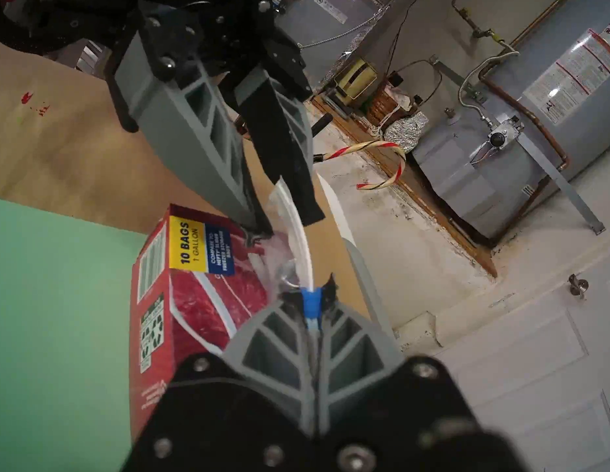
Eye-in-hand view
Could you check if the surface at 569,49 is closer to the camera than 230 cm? yes
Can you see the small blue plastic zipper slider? yes
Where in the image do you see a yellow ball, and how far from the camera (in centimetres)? I don't see a yellow ball.
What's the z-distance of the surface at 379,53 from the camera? 149.3 cm
